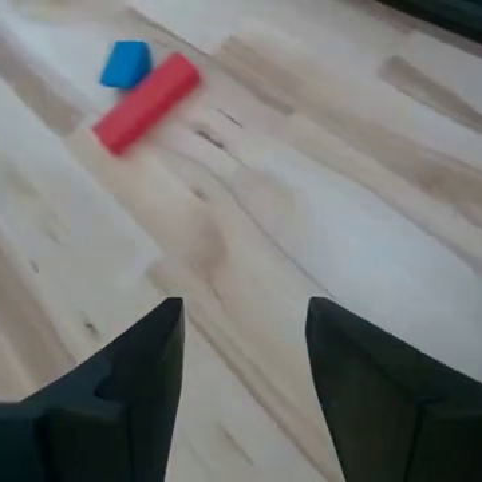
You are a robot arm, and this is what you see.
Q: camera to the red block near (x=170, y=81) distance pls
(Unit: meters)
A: roughly 0.328 m
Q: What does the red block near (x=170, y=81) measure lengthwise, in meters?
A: roughly 0.089 m
